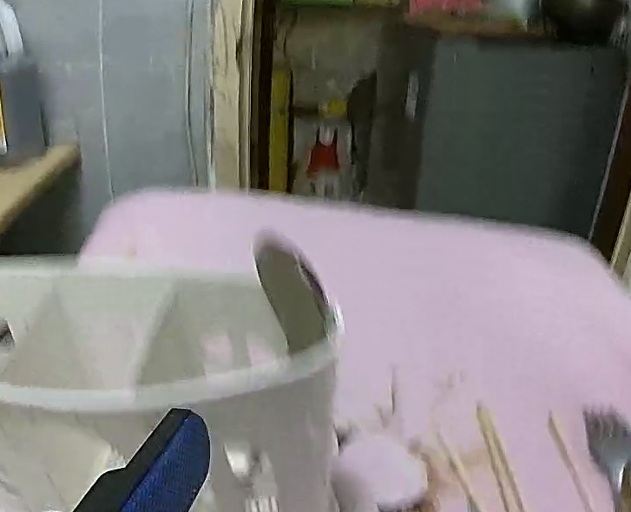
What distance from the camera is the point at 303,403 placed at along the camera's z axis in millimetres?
164

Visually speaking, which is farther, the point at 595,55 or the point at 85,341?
the point at 595,55

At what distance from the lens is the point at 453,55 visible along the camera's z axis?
1.017 meters

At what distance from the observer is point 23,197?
0.579 meters

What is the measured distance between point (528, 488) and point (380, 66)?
1.383 meters

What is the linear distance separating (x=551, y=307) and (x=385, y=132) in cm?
110.0

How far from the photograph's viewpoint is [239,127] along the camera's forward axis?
765 mm

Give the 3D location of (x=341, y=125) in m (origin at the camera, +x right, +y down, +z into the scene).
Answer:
(0.081, -0.445, 1.788)

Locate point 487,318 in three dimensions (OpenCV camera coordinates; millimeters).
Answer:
(127, 46, 380)

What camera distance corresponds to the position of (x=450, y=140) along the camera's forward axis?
1107 millimetres

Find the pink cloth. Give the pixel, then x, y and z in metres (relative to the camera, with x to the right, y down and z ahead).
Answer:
(457, 289), at (0.113, 0.027, 0.413)

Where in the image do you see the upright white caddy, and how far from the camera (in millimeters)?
(109, 376), 231 millimeters

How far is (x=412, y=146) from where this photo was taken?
3.870 ft

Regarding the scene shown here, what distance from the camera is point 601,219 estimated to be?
0.942 m

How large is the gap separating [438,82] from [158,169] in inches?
23.83

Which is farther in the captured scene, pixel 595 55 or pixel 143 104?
pixel 595 55

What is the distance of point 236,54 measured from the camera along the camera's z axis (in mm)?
700

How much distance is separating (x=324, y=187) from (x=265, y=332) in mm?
1558

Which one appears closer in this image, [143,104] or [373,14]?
[143,104]
